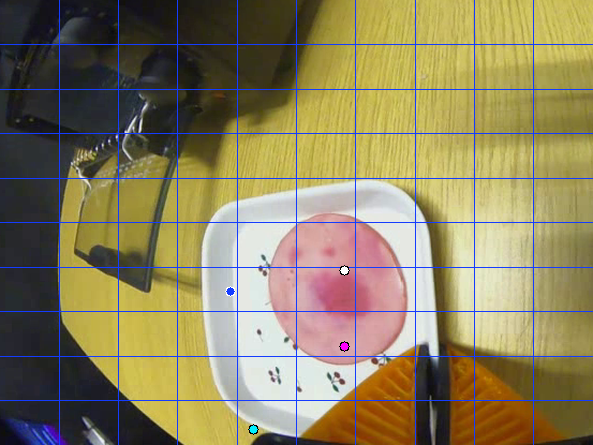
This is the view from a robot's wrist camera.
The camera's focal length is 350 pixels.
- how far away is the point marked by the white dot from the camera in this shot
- 161 millimetres
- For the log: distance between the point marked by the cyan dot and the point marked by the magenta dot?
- 132 millimetres
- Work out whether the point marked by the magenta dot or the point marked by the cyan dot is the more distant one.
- The point marked by the cyan dot
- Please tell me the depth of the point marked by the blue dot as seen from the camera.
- 219 millimetres
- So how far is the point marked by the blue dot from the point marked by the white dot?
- 92 millimetres
